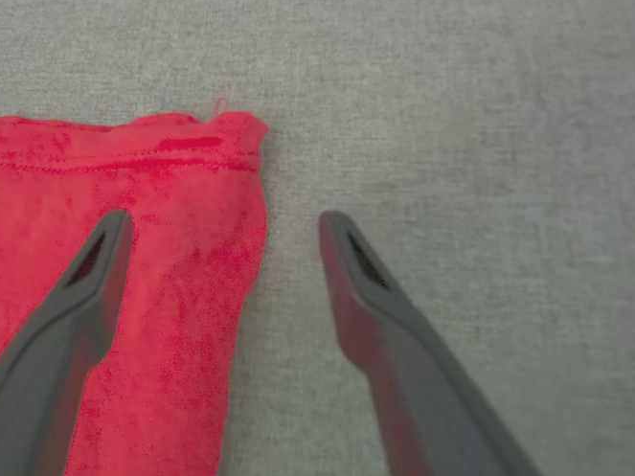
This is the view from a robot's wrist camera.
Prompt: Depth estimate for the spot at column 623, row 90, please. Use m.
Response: About 0.174 m from the camera.

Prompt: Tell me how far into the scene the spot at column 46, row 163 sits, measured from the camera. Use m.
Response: Maybe 0.157 m.

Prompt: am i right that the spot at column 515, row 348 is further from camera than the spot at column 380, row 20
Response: No

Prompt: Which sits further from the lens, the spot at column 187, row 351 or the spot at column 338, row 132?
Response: The spot at column 338, row 132 lies farther out.

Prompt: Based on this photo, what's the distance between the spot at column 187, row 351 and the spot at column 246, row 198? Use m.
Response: Roughly 0.053 m in a straight line.

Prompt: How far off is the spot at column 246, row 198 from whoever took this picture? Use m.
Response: 0.154 m or so.

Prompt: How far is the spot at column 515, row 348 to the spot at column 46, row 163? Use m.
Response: The distance is about 0.167 m.

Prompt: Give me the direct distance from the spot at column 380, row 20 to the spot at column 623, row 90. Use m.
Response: approx 0.084 m

